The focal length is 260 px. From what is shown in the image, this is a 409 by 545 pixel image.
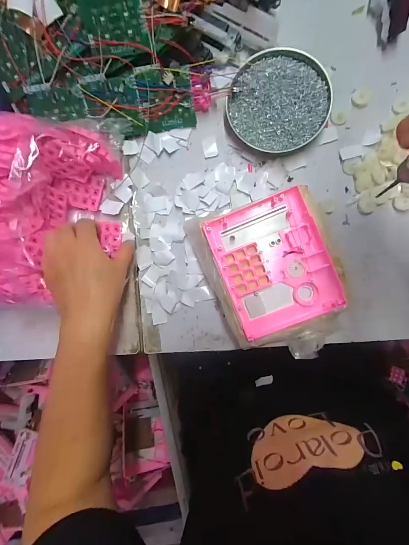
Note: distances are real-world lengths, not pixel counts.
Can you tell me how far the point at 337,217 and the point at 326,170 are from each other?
0.222 ft

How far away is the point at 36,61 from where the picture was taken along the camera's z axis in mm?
329

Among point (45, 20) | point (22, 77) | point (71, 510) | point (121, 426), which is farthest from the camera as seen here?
point (121, 426)

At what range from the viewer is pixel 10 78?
1.107 ft

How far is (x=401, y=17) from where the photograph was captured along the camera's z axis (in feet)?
1.094

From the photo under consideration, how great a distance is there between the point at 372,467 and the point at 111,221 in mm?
397

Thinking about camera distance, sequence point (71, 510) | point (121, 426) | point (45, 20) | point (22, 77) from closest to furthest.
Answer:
point (71, 510)
point (45, 20)
point (22, 77)
point (121, 426)

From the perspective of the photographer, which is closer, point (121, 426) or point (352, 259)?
point (352, 259)

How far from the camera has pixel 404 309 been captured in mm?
350

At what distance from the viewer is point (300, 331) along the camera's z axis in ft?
1.102

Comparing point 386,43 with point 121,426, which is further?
point 121,426

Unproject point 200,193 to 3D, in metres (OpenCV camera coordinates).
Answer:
(-0.006, -0.113, 0.370)

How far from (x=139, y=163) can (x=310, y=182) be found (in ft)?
0.822

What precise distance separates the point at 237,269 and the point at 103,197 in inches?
8.62

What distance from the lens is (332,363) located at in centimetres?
59.3

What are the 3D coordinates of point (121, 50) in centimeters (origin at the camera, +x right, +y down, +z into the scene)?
(-10.4, -27.6, 32.1)

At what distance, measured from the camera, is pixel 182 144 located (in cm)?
38.0

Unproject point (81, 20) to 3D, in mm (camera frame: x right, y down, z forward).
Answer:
(-147, -302, 310)

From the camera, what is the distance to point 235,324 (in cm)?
33.8

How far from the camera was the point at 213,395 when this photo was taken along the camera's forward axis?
16.70 inches

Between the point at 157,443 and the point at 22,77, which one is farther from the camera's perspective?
the point at 157,443

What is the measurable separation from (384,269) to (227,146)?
0.927 ft

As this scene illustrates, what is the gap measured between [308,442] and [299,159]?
34.3cm
